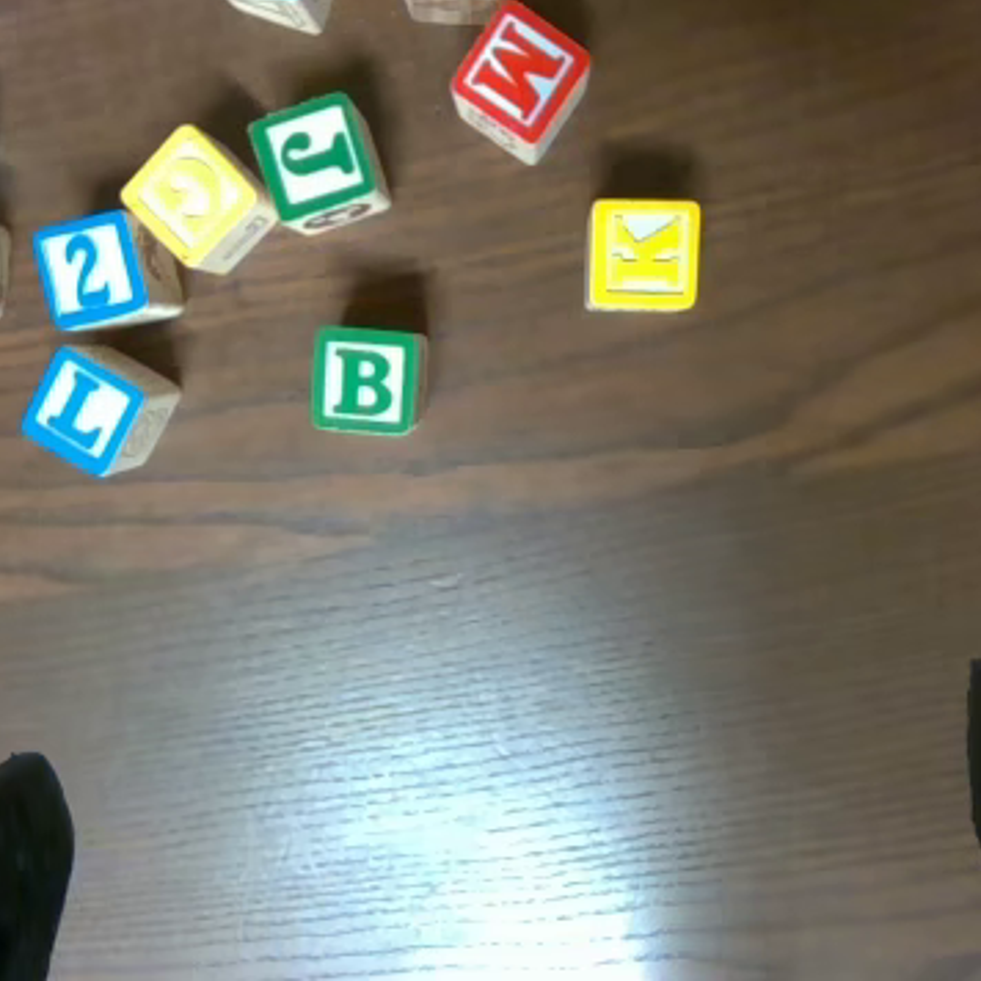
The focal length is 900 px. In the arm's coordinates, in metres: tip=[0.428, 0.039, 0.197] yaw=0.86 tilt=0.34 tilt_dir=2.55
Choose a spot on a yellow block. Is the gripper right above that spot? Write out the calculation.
Yellow block: at (646, 232)
Where the gripper would land: (521, 526)
Offset right in the picture ≈ 0.035 m
Offset up in the picture ≈ 0.090 m
Picture right, in the arm's axes = (cos(yaw), sin(yaw)) = (cos(0.86), sin(0.86)) = (0.652, 0.758)
Picture up, in the arm's axes = (-sin(yaw), cos(yaw)) = (-0.758, 0.652)
Move = offset right × picture right + offset up × picture up = 0.035 × (0.652, 0.758) + 0.090 × (-0.758, 0.652) = (-0.045, 0.085) m
New position = tip + move = (0.428, 0.039) + (-0.045, 0.085) = (0.383, 0.124) m
Length of the move = √((-0.045)² + 0.085²) = 0.096 m
Lined up (within 0.02 m)? 0.096 ≥ 0.02, so no
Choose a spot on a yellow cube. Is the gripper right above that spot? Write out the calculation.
Yellow cube: at (199, 199)
Where the gripper would land: (521, 526)
Offset right in the picture ≈ -0.094 m
Offset up in the picture ≈ 0.100 m
Picture right, in the arm's axes = (cos(yaw), sin(yaw)) = (cos(0.86), sin(0.86)) = (0.652, 0.758)
Picture up, in the arm's axes = (-sin(yaw), cos(yaw)) = (-0.758, 0.652)
Move = offset right × picture right + offset up × picture up = -0.094 × (0.652, 0.758) + 0.100 × (-0.758, 0.652) = (-0.137, -0.006) m
New position = tip + move = (0.428, 0.039) + (-0.137, -0.006) = (0.291, 0.033) m
Length of the move = √((-0.137)² + (-0.006)²) = 0.137 m
Lined up (within 0.02 m)? 0.137 ≥ 0.02, so no
